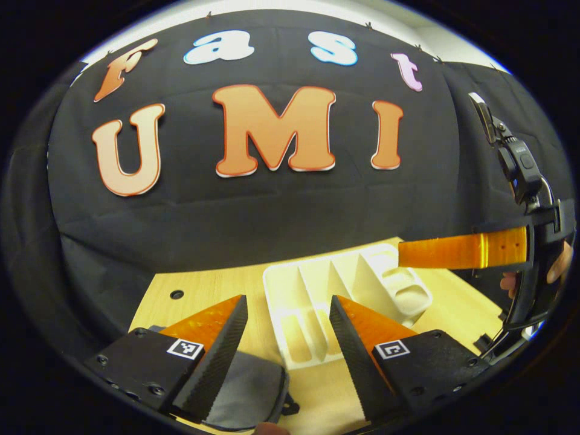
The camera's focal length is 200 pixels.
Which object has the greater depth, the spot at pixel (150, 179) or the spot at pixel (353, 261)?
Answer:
The spot at pixel (150, 179)
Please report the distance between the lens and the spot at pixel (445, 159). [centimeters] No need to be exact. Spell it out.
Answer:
Sixty-five centimetres
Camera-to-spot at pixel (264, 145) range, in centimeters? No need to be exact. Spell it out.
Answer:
Fifty-four centimetres
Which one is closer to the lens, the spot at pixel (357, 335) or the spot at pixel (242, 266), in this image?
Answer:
The spot at pixel (357, 335)
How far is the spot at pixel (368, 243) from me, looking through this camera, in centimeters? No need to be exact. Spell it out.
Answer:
Seventy-nine centimetres
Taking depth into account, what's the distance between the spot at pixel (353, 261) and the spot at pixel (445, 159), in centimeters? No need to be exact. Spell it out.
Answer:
Seventy-six centimetres
